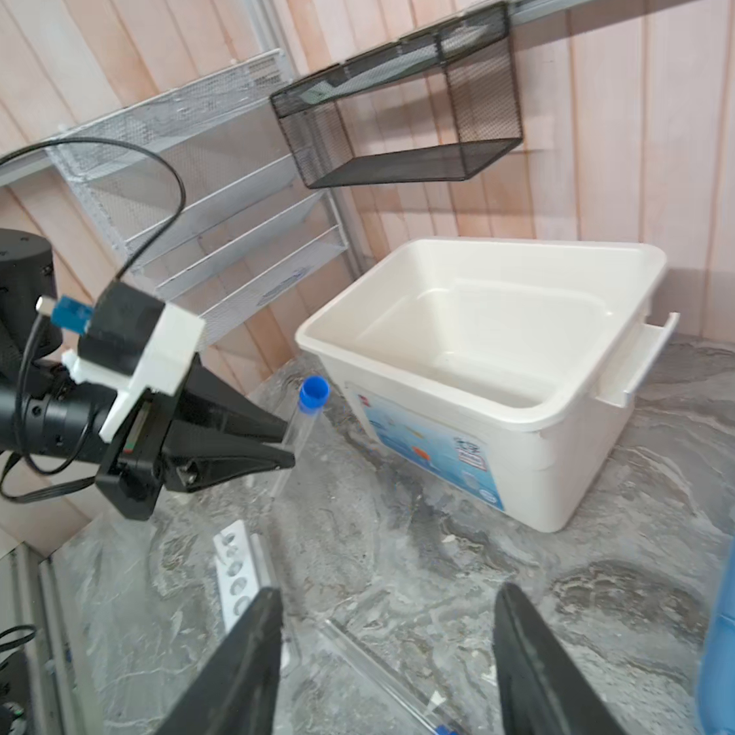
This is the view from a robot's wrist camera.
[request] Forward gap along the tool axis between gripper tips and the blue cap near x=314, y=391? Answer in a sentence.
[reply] Looking down the gripper's axis, the fingertips are behind the blue cap near x=314, y=391 by 14.6 centimetres.
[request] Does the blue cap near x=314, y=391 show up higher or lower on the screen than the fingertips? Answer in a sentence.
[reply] In the picture, the blue cap near x=314, y=391 appears higher than the fingertips.
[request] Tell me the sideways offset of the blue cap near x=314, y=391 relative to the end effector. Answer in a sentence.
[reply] With respect to the gripper tips, the lateral displacement of the blue cap near x=314, y=391 is 3.7 centimetres to the left.
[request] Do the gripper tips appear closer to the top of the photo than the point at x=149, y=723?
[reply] Yes.
